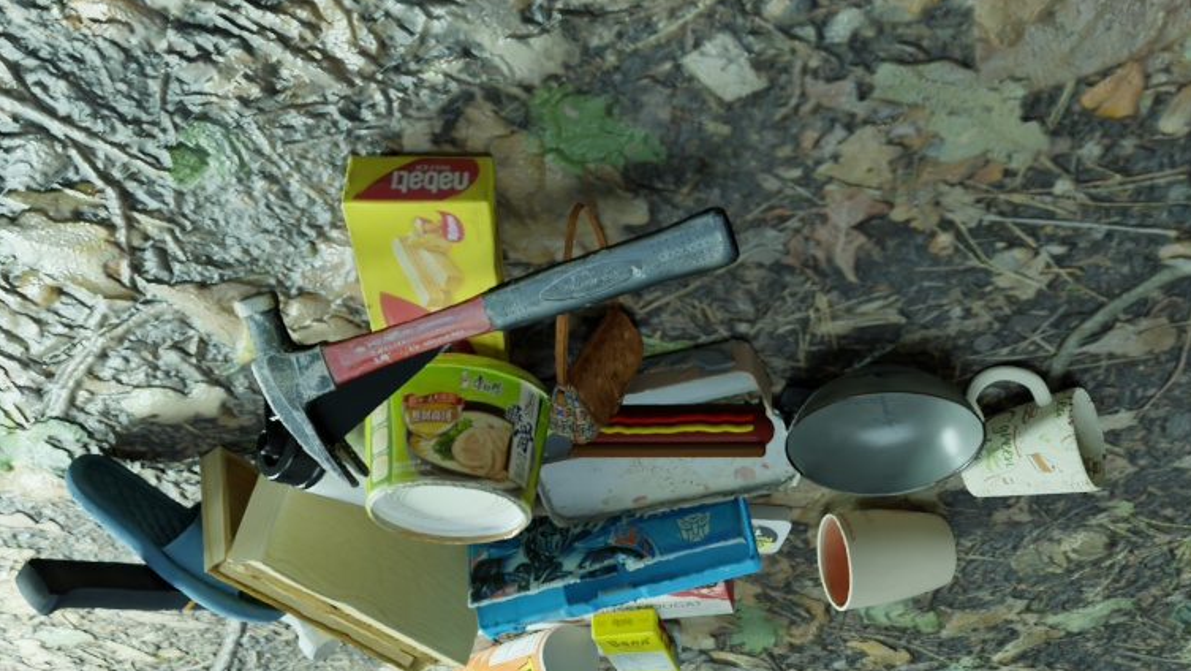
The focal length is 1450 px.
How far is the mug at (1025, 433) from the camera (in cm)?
113.2
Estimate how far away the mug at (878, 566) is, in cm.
129.2
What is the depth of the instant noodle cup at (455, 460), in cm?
104.4
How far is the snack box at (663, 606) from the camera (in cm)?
138.0
